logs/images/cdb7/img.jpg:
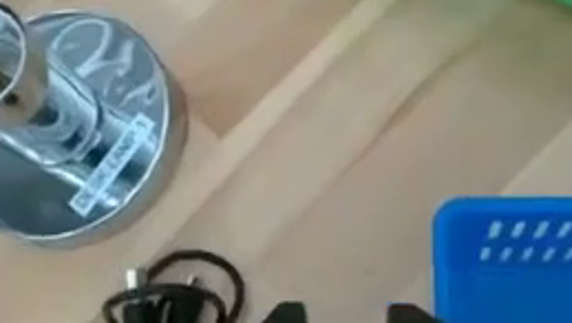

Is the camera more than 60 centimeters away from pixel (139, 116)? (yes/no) No
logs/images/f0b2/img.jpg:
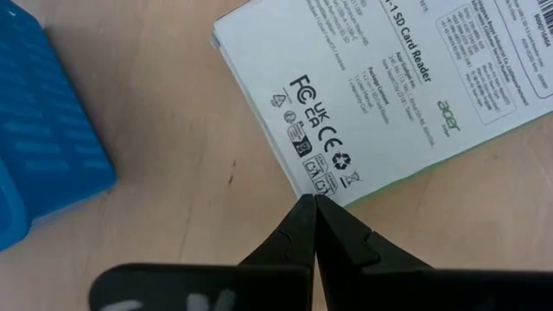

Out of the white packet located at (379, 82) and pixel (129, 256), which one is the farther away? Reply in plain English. Depth comparison of the white packet located at (379, 82) and pixel (129, 256): the farther is pixel (129, 256).
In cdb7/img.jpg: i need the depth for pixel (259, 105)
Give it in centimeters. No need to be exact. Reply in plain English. Pixel (259, 105) sits 29 centimeters from the camera.
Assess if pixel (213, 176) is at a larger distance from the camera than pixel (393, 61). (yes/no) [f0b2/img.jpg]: Yes
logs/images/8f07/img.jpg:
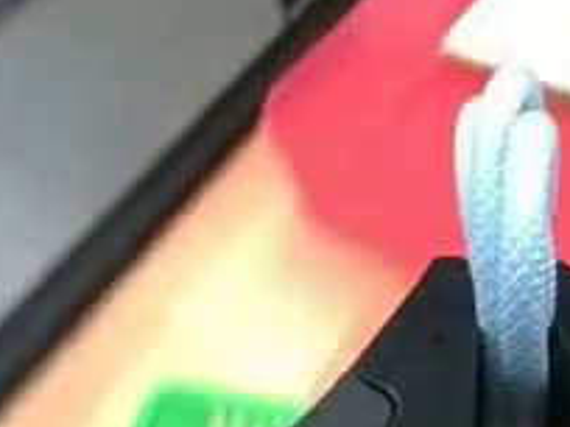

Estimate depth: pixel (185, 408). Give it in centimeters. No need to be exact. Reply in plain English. Pixel (185, 408) has a depth from the camera of 30 centimeters.
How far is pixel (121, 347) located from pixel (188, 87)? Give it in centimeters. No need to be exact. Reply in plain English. The 3D distance between pixel (121, 347) and pixel (188, 87) comes to 144 centimeters.
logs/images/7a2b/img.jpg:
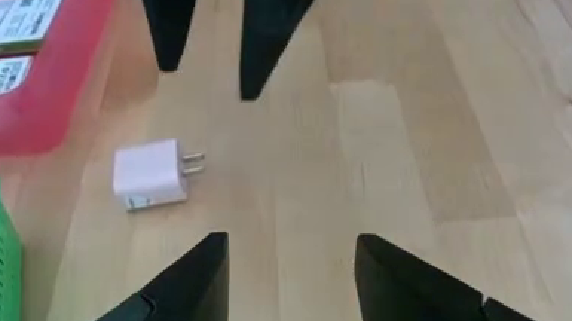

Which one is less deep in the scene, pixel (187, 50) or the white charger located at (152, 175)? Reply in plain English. Pixel (187, 50) and the white charger located at (152, 175) differ in depth, and the closer of them is the white charger located at (152, 175).
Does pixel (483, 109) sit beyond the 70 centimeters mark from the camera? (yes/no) No
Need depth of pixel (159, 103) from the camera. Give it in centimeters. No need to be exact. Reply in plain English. Pixel (159, 103) has a depth from the camera of 38 centimeters.
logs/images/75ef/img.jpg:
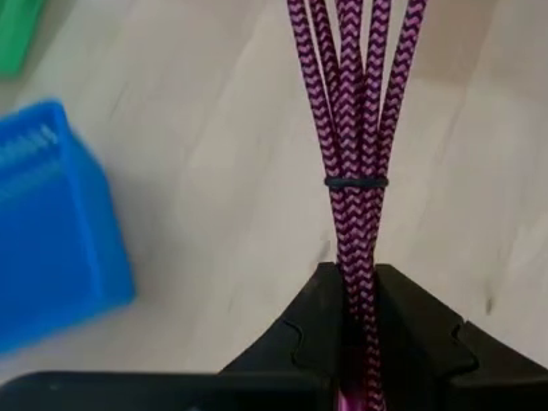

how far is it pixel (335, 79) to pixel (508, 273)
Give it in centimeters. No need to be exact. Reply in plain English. distance from pixel (335, 79) to pixel (508, 273) is roughly 17 centimeters
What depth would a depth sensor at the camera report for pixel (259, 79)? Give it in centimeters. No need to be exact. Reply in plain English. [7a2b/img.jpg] The distance from the camera to pixel (259, 79) is 24 centimeters.
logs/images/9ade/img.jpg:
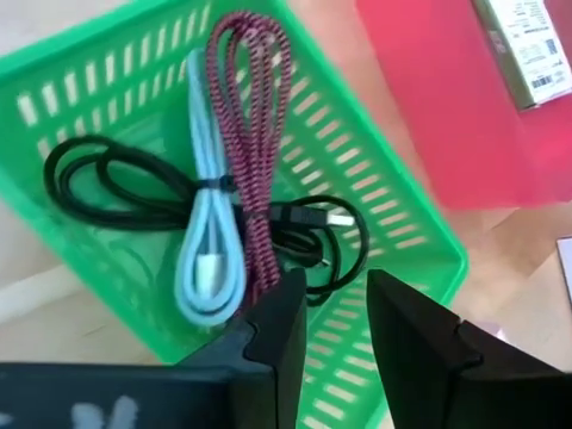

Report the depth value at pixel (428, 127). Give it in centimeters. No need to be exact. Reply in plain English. The range from the camera to pixel (428, 127) is 23 centimeters.
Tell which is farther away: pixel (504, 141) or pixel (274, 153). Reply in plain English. Comparing pixel (274, 153) and pixel (504, 141), the more distant object is pixel (504, 141).
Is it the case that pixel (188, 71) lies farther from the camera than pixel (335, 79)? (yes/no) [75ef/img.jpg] Yes
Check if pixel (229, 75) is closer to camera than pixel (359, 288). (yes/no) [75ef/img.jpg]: No
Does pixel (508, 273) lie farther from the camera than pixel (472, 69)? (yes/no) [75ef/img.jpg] No
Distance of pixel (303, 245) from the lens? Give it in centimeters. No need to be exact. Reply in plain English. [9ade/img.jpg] The scene depth at pixel (303, 245) is 17 centimeters.
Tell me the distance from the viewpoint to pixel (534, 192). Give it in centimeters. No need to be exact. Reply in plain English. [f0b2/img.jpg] Relative to the camera, pixel (534, 192) sits at a depth of 11 centimeters.
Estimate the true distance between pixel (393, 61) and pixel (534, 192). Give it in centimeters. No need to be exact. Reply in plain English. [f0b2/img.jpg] The Euclidean distance from pixel (393, 61) to pixel (534, 192) measures 8 centimeters.
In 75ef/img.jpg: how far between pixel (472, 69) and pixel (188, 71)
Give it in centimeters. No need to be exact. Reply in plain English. The segment joining pixel (472, 69) and pixel (188, 71) has a length of 17 centimeters.
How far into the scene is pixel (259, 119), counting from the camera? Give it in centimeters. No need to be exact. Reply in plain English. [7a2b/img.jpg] Along the camera's viewing axis, pixel (259, 119) is 36 centimeters out.
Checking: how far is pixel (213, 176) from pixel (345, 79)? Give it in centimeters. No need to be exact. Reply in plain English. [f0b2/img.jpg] The distance of pixel (213, 176) from pixel (345, 79) is about 7 centimeters.
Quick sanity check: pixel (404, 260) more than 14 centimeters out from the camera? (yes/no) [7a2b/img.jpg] No
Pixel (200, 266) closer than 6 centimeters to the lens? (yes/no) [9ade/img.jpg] No
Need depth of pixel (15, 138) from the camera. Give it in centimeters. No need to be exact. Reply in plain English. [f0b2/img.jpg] Pixel (15, 138) is at a depth of 8 centimeters.
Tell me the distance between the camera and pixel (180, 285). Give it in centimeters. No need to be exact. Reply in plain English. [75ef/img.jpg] The distance between the camera and pixel (180, 285) comes out to 24 centimeters.
